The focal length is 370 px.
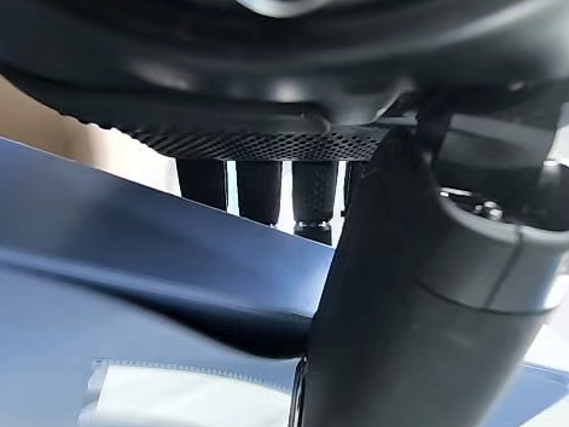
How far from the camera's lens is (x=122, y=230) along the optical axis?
0.272ft

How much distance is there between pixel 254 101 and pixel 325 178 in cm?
6.1

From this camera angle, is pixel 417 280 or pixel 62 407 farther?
pixel 62 407

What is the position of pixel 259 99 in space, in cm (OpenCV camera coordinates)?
(-0.4, -1.9, 6.3)

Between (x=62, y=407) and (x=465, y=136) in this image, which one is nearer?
(x=465, y=136)

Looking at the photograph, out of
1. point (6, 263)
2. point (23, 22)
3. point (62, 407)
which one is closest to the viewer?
point (23, 22)

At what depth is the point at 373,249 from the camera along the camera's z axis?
6.3 cm

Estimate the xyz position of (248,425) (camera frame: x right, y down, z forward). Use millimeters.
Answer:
(-11, 66, 113)

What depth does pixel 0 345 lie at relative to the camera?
95 millimetres

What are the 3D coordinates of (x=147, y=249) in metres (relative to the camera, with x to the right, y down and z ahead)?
(-0.031, 0.008, 0.082)

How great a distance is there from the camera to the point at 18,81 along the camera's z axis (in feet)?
0.203

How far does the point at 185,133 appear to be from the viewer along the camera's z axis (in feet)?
0.245

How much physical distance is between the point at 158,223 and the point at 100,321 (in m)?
0.026

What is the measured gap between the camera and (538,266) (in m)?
0.050

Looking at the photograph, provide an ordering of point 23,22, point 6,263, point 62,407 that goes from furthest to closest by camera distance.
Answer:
point 62,407 > point 6,263 > point 23,22

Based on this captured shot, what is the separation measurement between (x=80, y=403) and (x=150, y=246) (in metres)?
0.063

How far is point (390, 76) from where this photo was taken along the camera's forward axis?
55mm

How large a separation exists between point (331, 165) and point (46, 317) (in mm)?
86

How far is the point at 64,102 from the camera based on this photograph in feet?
0.214

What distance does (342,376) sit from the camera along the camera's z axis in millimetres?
72

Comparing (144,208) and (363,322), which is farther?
(144,208)

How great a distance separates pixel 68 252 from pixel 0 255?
0.49 inches

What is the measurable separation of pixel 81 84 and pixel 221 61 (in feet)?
0.083
